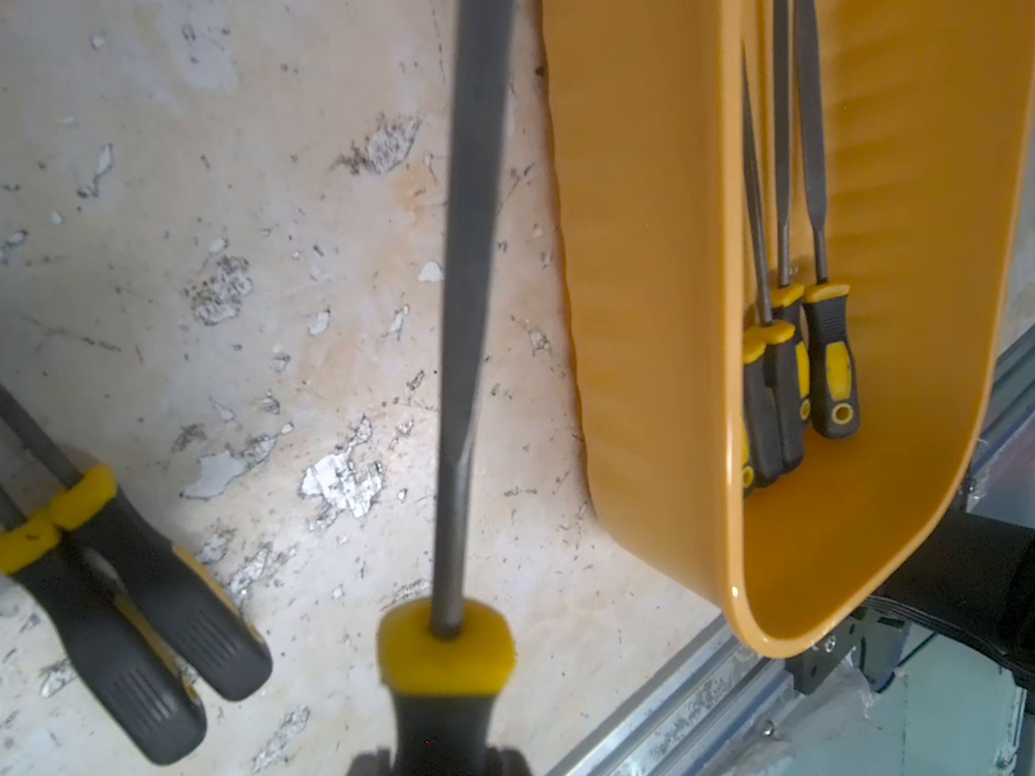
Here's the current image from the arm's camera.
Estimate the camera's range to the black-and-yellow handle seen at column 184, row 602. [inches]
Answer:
5.0
